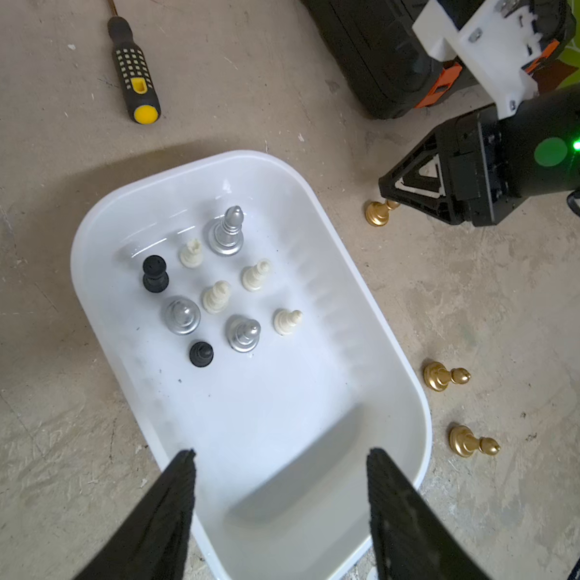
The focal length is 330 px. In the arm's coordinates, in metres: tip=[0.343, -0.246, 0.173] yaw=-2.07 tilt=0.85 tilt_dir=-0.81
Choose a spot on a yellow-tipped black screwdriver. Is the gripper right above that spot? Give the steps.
Yellow-tipped black screwdriver: at (141, 101)
Going straight down, the gripper lands at: (214, 429)
Offset right in the image ≈ -0.075 m
Offset up in the image ≈ 0.227 m
Image right, in the arm's axes = (cos(yaw), sin(yaw)) = (cos(-2.07), sin(-2.07)) = (-0.479, -0.878)
Image up, in the arm's axes = (-sin(yaw), cos(yaw)) = (0.878, -0.479)
Move = offset right × image right + offset up × image up = -0.075 × (-0.479, -0.878) + 0.227 × (0.878, -0.479) = (0.235, -0.043) m
New position = tip + move = (0.343, -0.246) + (0.235, -0.043) = (0.578, -0.289) m
Distance to move = √(0.235² + (-0.043)²) = 0.239 m
Lined up (within 0.02 m)? 0.239 ≥ 0.02, so no
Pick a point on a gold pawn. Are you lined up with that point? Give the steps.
Gold pawn: at (467, 443)
Going straight down, the gripper lands at: (214, 429)
Offset right in the image ≈ 0.223 m
Offset up in the image ≈ -0.017 m
Image right, in the arm's axes = (cos(yaw), sin(yaw)) = (cos(-2.07), sin(-2.07)) = (-0.479, -0.878)
Image up, in the arm's axes = (-sin(yaw), cos(yaw)) = (0.878, -0.479)
Move = offset right × image right + offset up × image up = 0.223 × (-0.479, -0.878) + (-0.017) × (0.878, -0.479) = (-0.122, -0.188) m
New position = tip + move = (0.343, -0.246) + (-0.122, -0.188) = (0.221, -0.434) m
Distance to move = √((-0.122)² + (-0.188)²) = 0.224 m
Lined up (within 0.02 m)? 0.224 ≥ 0.02, so no
